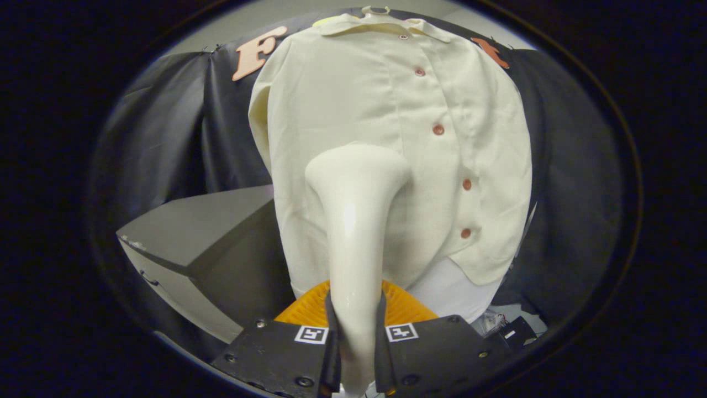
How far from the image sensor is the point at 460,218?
0.686ft

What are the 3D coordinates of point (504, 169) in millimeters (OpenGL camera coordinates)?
(210, 60, -190)

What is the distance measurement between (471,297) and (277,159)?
0.407 metres

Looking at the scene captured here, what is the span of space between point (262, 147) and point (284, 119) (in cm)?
6.1

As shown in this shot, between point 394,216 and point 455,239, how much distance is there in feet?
0.320

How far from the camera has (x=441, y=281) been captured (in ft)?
0.777

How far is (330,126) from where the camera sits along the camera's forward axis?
0.591ft

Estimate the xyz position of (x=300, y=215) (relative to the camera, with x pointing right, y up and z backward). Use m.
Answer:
(-0.066, -0.013, -0.199)

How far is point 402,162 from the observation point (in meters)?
0.178

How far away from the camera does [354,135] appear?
18.3cm

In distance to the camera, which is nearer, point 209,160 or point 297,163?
point 297,163

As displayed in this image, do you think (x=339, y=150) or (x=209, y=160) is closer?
(x=339, y=150)

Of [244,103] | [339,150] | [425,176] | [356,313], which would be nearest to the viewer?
[356,313]

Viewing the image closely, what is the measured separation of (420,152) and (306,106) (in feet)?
0.475

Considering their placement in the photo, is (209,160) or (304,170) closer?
(304,170)

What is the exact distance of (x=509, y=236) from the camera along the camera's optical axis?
0.681 feet

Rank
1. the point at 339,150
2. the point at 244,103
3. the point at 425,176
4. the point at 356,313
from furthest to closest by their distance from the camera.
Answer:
the point at 244,103
the point at 425,176
the point at 339,150
the point at 356,313

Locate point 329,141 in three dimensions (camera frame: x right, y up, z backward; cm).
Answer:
(-3.1, 8.1, -18.4)

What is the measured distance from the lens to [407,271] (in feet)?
0.724

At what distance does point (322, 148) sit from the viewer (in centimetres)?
18.5

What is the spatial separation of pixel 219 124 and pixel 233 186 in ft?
0.980

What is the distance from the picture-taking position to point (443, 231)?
0.206 m

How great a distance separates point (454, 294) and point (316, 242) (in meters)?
0.253
